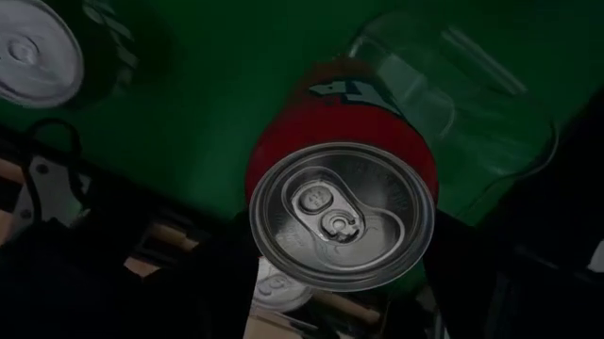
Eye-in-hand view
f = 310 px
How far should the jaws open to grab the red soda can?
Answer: 2.3 inches
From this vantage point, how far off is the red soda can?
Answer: 3.4 inches
